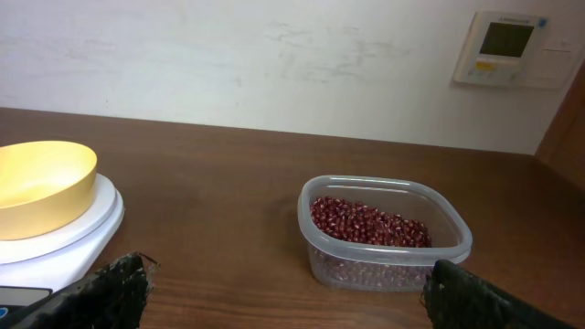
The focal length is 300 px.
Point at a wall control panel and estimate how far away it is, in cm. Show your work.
Position in the image: (507, 47)
Opposite edges: (464, 45), (536, 53)
Apparent size = √((536 − 464)² + (53 − 45)²) = 72 px
Physical size ≈ 13.6 cm
Distance = focal length × physical size / apparent size = 300 × 13.6 / 72 = 56.7 cm
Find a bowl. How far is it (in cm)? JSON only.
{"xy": [41, 185], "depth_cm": 32.4}
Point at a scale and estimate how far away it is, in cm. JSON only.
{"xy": [55, 241], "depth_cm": 27.0}
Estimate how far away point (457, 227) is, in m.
0.286
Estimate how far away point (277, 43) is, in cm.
54.5
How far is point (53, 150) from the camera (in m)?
0.326
